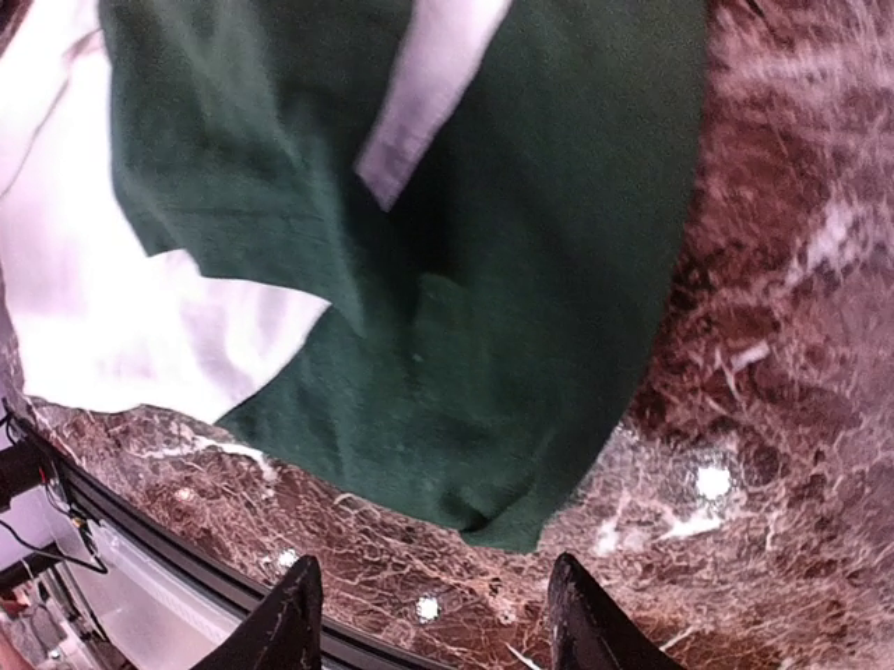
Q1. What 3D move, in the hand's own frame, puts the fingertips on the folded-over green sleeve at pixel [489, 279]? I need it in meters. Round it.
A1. Right 0.01 metres, then up 0.05 metres, then forward 0.06 metres

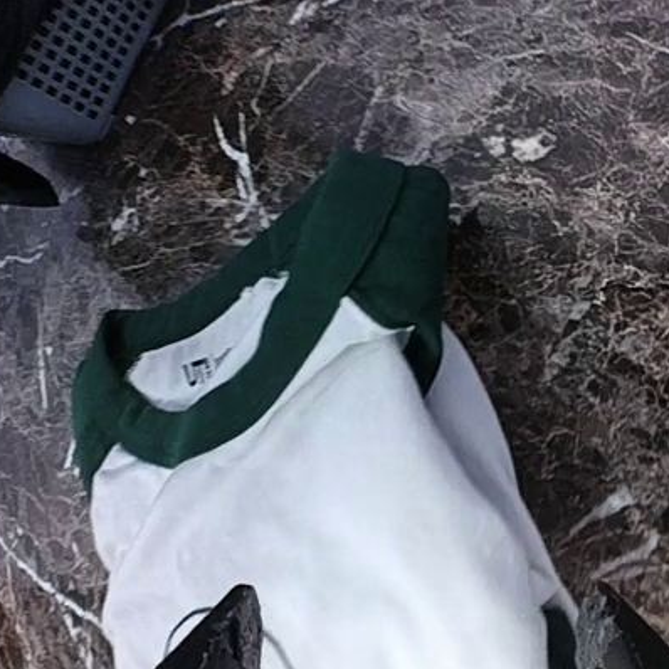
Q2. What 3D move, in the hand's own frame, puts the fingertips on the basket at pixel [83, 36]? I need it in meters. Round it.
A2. Left 0.23 metres, then up 0.13 metres, then forward 0.30 metres

